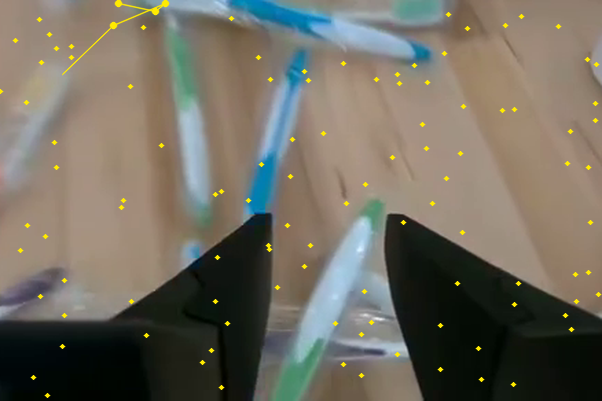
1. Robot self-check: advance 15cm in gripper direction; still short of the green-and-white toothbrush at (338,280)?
No.
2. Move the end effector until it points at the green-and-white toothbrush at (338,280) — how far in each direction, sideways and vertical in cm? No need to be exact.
Right by 1cm, down by 6cm.
